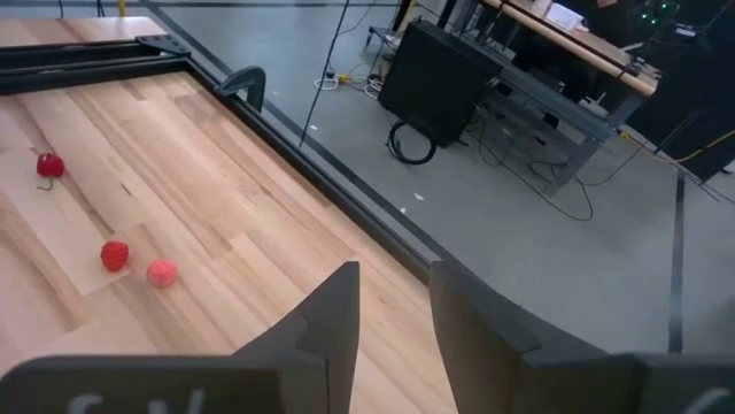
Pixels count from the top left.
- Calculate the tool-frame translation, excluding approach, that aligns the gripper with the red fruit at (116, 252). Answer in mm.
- Left 243 mm and down 104 mm.
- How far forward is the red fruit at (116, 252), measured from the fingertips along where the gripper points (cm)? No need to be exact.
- 21 cm.
